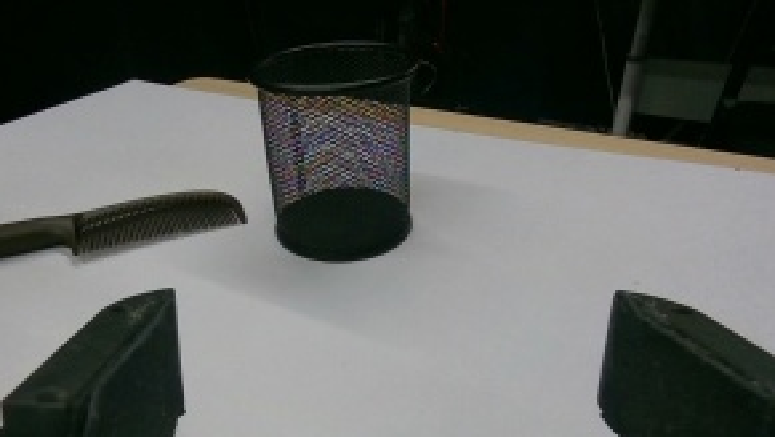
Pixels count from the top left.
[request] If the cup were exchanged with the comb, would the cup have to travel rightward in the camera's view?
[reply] no
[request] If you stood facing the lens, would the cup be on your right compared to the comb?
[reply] no
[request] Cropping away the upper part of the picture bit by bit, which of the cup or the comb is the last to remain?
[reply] the comb
